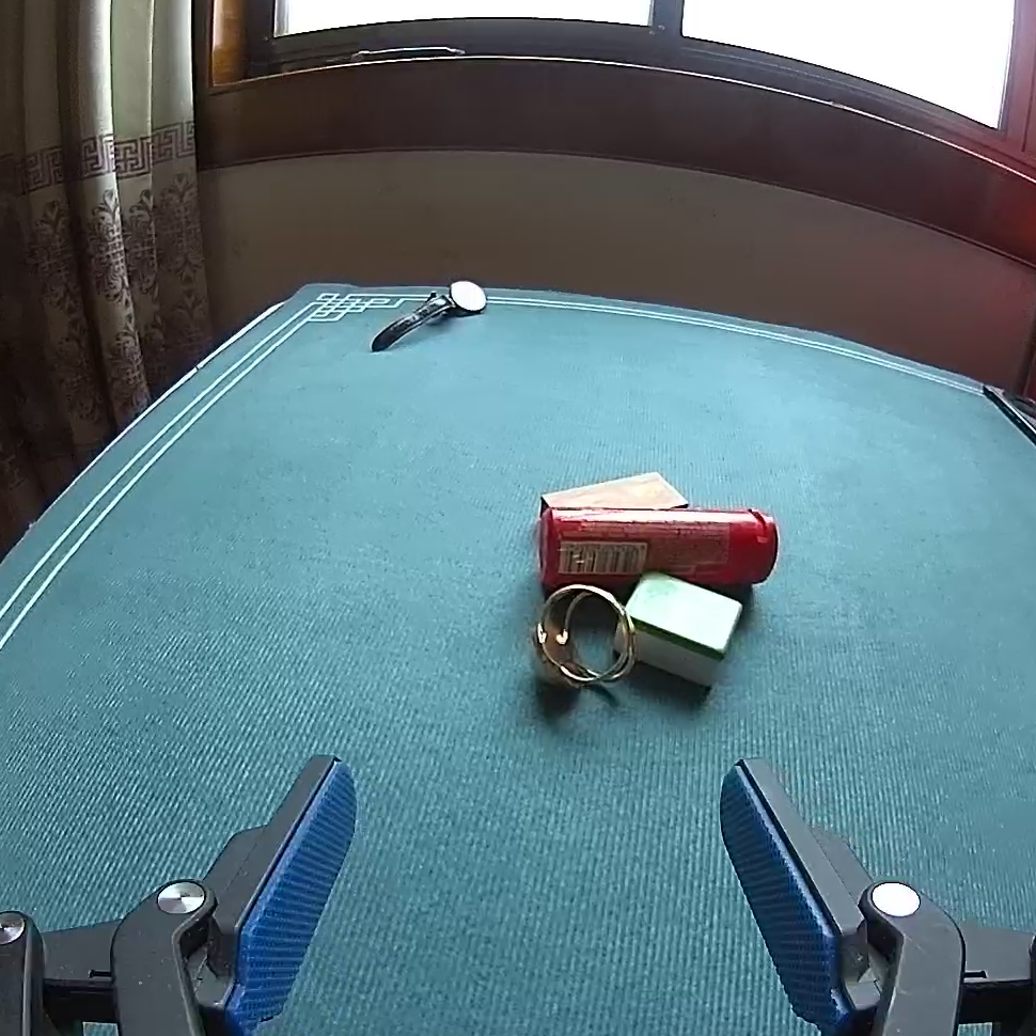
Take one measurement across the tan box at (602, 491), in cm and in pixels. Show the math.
Physical span ≈ 5.6 cm
Edge pixels: (555, 491), (678, 491)
Span in the image = 678 - 555 = 123 px
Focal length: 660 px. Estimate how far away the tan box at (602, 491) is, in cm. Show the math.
Distance from the camera = focal length * physical span / span in the image = 660 * 5.6 / 123 = 30.0 cm
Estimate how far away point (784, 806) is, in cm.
9.4
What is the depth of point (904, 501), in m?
0.329
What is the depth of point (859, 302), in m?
0.640
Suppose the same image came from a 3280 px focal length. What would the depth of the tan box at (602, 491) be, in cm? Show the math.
Distance from the camera = focal length * physical span / span in the image = 3280 * 5.6 / 123 = 149.3 cm
